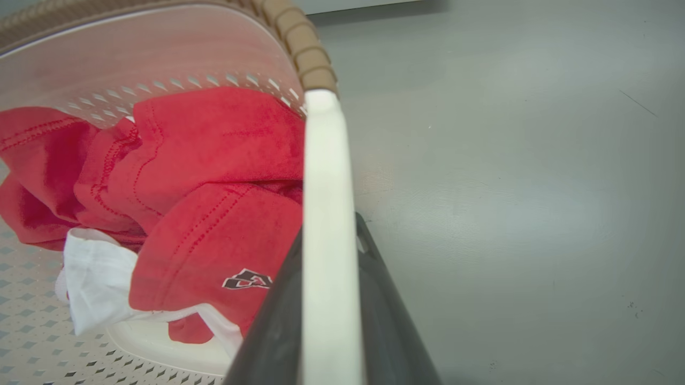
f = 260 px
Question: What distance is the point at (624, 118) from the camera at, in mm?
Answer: 299 mm

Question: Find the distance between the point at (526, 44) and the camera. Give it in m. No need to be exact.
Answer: 0.34 m

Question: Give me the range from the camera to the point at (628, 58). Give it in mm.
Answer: 304 mm

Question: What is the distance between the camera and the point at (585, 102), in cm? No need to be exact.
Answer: 31 cm

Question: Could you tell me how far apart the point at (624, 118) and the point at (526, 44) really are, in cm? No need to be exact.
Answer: 15 cm

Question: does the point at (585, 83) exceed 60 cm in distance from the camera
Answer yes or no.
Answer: no

